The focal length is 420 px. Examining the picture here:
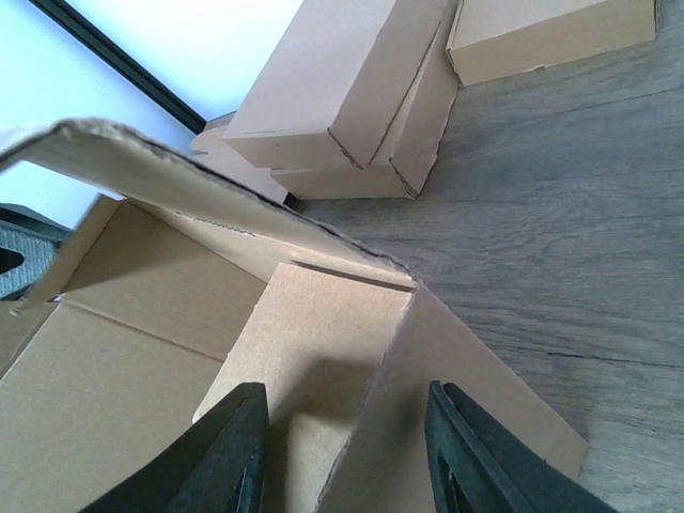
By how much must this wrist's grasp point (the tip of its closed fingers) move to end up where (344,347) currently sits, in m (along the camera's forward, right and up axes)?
(0.006, 0.000, 0.012)

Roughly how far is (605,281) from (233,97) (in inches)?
28.94

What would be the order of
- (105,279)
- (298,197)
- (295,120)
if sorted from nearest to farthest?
(105,279), (295,120), (298,197)

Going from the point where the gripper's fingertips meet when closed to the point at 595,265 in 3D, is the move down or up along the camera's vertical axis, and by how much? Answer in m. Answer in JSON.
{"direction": "up", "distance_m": 0.027}

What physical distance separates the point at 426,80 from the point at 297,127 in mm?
153

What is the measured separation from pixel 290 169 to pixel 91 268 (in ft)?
0.998

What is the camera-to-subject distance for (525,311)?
329mm

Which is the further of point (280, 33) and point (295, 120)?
point (280, 33)

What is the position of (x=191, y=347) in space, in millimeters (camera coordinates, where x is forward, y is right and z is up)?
(264, -94, -58)

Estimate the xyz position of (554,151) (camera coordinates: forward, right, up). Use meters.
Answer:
(0.378, 0.196, 0.096)

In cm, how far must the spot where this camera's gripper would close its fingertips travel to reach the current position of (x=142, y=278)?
18.3

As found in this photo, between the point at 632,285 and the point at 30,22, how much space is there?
3.020 ft

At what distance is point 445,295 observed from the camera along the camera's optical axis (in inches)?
14.82

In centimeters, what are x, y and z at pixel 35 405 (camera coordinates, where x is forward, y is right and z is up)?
(22.0, -16.2, -8.0)

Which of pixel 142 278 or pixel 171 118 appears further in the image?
pixel 171 118

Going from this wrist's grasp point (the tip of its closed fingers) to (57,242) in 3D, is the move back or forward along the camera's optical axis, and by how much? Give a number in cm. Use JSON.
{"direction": "forward", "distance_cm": 10.3}

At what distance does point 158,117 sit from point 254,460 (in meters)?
0.913

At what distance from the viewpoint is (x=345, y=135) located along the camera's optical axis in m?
0.390

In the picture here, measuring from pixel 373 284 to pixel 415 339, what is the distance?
1.7 centimetres

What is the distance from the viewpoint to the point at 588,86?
387 mm

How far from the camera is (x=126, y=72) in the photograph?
79.2cm

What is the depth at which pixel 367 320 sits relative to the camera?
0.335 feet

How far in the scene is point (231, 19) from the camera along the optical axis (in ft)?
2.137

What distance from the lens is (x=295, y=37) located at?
509 mm

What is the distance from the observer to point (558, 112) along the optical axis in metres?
0.393

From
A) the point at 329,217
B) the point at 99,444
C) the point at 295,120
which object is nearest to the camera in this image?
the point at 99,444

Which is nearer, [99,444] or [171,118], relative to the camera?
[99,444]
